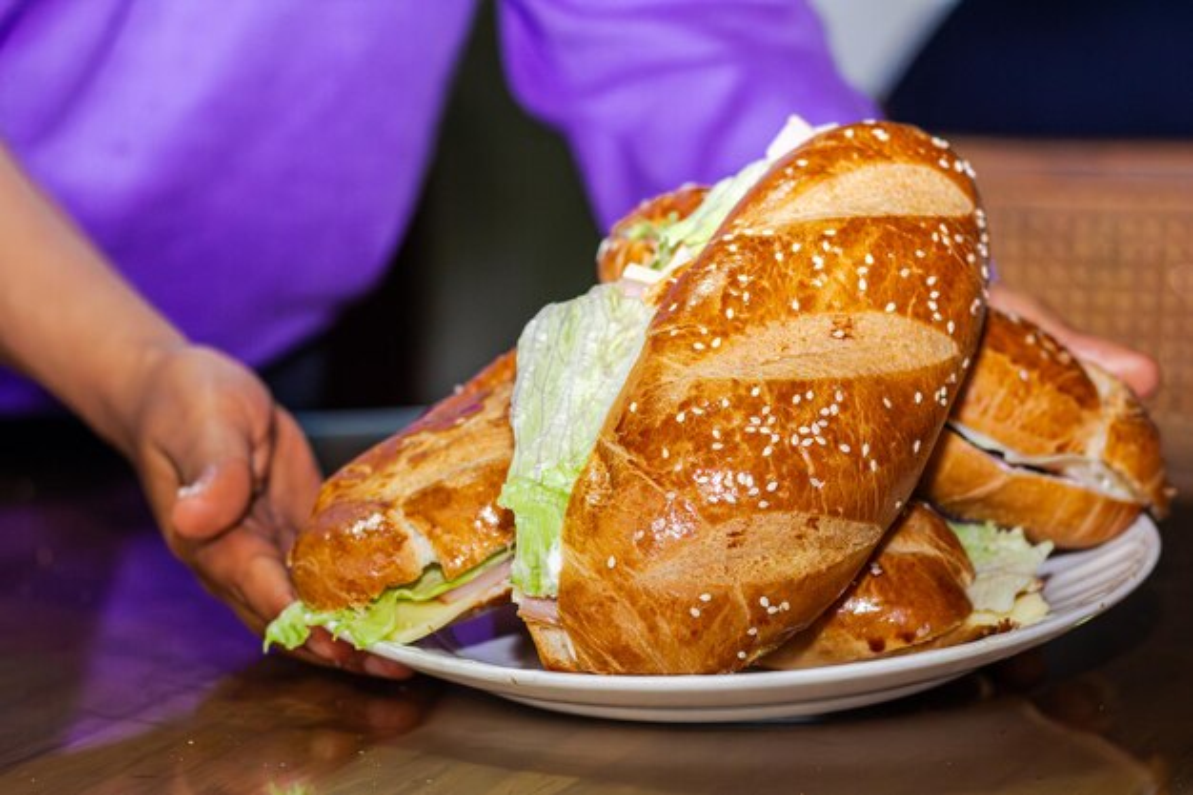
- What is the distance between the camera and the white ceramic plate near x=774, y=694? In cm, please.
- 84.3 cm
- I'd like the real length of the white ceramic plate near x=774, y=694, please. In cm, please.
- 26.5 cm
